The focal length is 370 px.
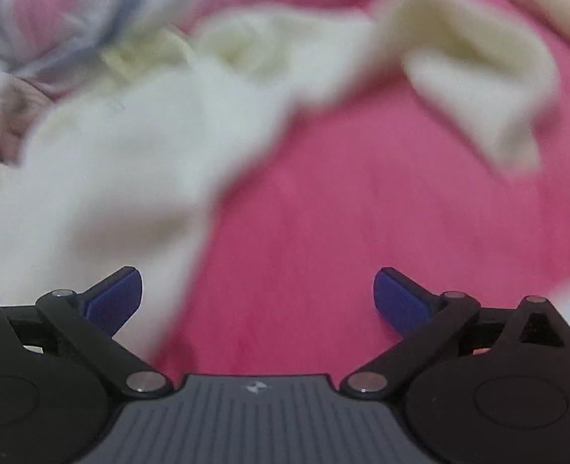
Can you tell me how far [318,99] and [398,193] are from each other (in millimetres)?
111

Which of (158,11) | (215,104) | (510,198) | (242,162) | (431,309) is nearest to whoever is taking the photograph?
(431,309)

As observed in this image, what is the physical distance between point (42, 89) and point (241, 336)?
54.5 cm

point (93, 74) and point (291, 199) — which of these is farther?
point (93, 74)

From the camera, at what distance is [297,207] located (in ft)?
0.751

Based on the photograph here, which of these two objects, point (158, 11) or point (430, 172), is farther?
point (158, 11)

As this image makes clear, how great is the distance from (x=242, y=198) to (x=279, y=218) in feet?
0.118

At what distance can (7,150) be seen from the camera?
0.455 m

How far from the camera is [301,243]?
20.9 centimetres

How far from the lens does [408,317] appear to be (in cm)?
11.6

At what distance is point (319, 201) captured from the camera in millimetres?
227

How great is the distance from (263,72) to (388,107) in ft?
0.385

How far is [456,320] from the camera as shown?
3.29 inches

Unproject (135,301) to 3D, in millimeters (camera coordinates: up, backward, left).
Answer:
(-26, -129, 54)

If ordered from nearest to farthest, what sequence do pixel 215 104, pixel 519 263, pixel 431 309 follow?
1. pixel 431 309
2. pixel 519 263
3. pixel 215 104

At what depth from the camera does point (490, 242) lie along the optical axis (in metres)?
0.171

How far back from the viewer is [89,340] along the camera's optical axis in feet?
0.216

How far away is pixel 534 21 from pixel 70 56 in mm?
606

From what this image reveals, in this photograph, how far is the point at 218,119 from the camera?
0.289 m

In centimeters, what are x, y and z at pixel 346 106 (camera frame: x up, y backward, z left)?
(10.1, -29.3, -5.2)

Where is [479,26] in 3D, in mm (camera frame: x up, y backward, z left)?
(145, -220, -148)

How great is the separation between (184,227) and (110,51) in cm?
35.0

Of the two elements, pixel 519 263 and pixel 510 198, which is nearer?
pixel 519 263
